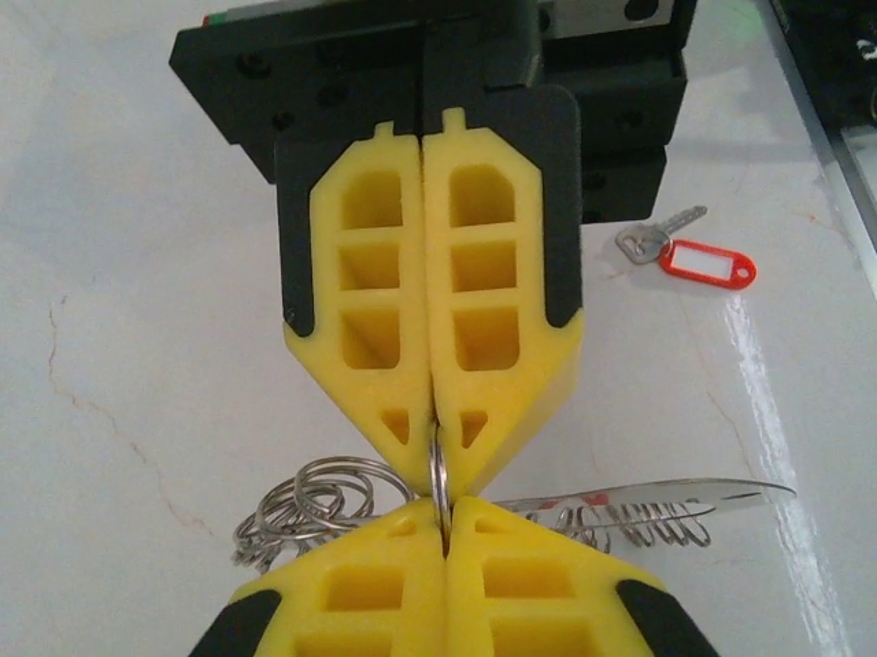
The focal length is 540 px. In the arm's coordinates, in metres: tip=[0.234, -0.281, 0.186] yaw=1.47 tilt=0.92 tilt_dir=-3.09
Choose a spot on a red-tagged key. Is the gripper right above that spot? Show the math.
Red-tagged key: at (692, 260)
Spot straight below the gripper: (521, 566)
Offset right in the picture ~ 0.102 m
Offset up in the picture ~ 0.149 m
Picture right, in the arm's axes = (cos(yaw), sin(yaw)) = (cos(1.47), sin(1.47)) = (0.101, 0.995)
Picture up, in the arm's axes = (-sin(yaw), cos(yaw)) = (-0.995, 0.101)
Move = offset right * picture right + offset up * picture up = 0.102 * (0.101, 0.995) + 0.149 * (-0.995, 0.101) = (-0.138, 0.117) m
New position = tip + move = (0.234, -0.281) + (-0.138, 0.117) = (0.096, -0.164) m
Distance to move = sqrt((-0.138)**2 + 0.117**2) = 0.181 m
Lined up (within 0.02 m)? 0.181 >= 0.02, so no
